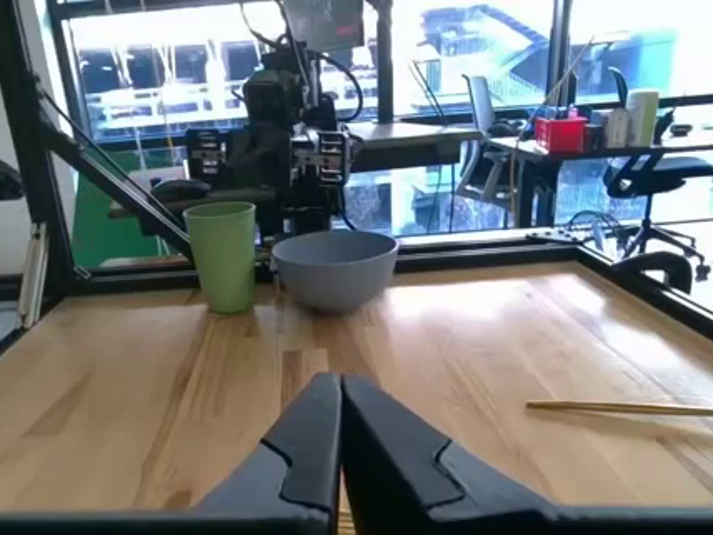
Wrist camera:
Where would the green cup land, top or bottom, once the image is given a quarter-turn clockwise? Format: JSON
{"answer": "top"}
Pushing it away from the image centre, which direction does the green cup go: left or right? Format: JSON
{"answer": "left"}
